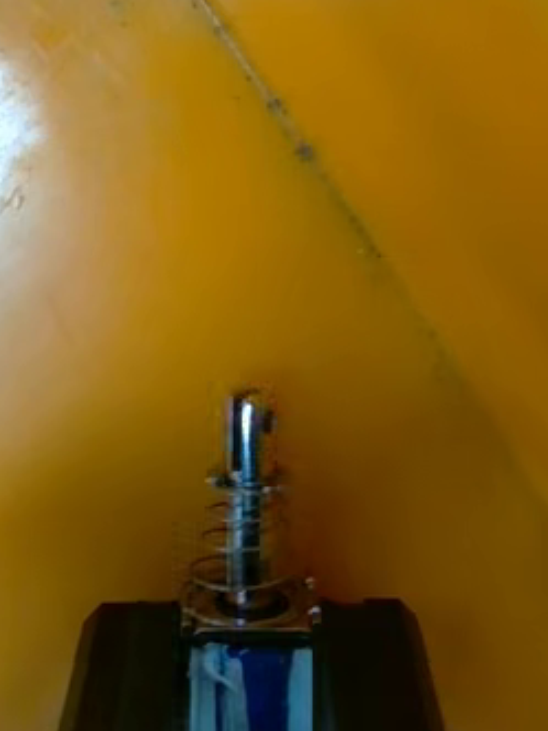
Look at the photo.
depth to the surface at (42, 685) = 4 inches.
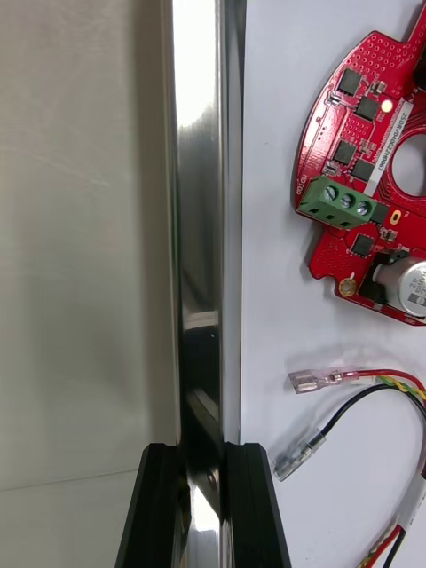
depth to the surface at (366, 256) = 5 inches.
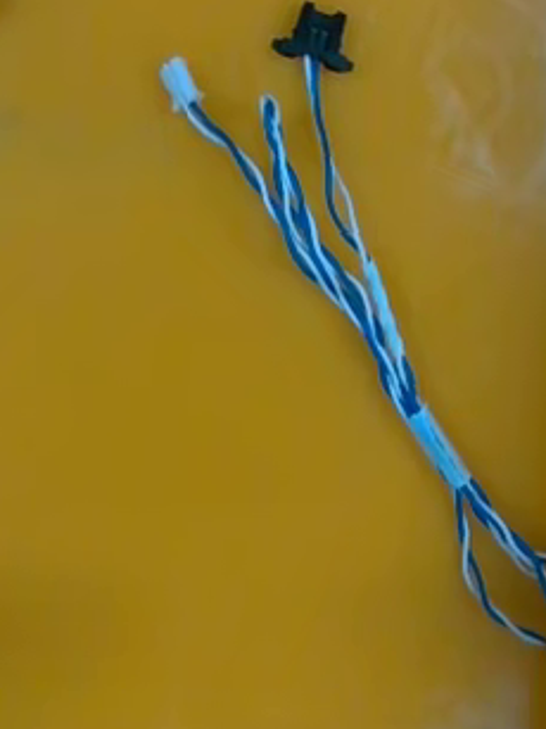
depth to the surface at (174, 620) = 8 inches.
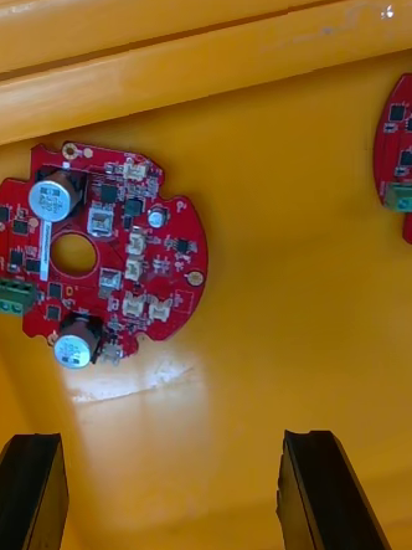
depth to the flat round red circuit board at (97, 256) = 8 inches.
